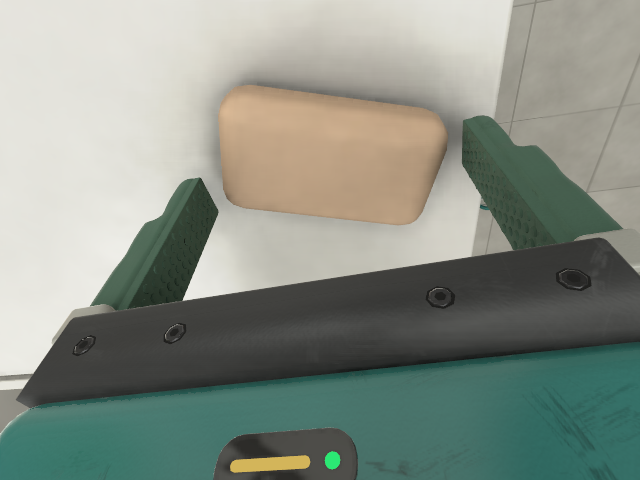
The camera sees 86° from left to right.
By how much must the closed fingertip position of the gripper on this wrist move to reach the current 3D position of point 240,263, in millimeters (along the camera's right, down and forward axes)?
(-52, 44, 59)

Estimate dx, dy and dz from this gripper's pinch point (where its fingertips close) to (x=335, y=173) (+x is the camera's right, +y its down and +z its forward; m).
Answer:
(0.003, 0.004, -0.014)

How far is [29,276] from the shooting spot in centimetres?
22.0

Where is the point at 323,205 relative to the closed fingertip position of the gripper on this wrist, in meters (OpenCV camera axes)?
(-0.002, 0.016, -0.004)

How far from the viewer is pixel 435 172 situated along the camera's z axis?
138 mm

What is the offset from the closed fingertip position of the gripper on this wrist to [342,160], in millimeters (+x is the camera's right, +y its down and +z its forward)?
(5, 0, -18)

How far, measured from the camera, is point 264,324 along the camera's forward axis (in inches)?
2.51

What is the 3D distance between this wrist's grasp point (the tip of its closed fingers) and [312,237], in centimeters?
5.3

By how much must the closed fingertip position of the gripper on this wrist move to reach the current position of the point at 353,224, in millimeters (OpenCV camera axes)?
(15, 22, 38)

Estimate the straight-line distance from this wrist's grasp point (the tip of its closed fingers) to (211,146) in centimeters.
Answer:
5.6

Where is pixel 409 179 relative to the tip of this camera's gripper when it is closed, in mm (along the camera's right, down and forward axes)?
(32, 6, -13)

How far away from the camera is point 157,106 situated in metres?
0.15

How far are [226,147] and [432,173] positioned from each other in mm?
81

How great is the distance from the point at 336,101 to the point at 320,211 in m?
0.04

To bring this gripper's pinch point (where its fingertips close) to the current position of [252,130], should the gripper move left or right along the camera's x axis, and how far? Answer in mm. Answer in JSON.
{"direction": "left", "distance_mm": 28}

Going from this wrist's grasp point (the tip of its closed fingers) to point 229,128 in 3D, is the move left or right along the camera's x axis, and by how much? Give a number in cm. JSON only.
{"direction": "left", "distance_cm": 3.6}

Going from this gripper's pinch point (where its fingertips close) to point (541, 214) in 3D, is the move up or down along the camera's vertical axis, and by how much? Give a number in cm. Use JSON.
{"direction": "down", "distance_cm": 2.4}

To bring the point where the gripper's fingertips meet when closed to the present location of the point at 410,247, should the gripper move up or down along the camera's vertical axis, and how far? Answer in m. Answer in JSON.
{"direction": "down", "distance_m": 0.035}

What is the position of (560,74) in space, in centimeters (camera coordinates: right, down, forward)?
(66.0, -45.4, 94.8)

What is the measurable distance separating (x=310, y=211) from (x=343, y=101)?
4.6 centimetres
